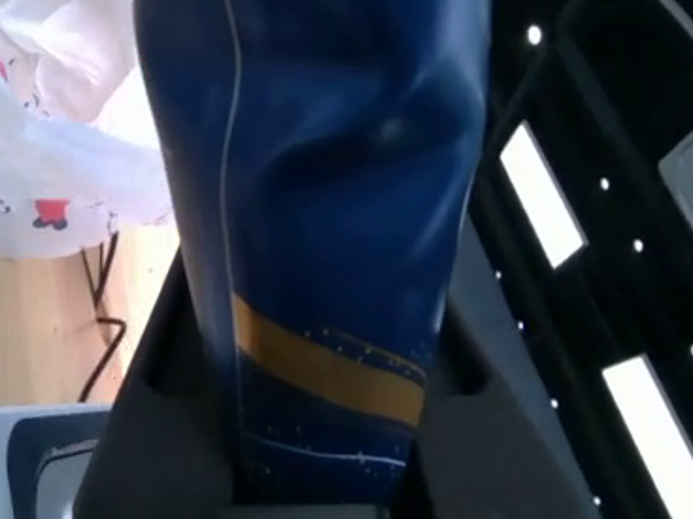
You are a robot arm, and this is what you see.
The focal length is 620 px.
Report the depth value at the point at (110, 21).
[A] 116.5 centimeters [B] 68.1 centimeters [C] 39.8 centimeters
[C]
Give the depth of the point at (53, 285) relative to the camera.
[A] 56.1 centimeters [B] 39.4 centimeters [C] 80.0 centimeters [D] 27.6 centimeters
[B]
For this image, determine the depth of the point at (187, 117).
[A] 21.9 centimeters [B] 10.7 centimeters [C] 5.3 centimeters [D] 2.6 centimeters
[C]
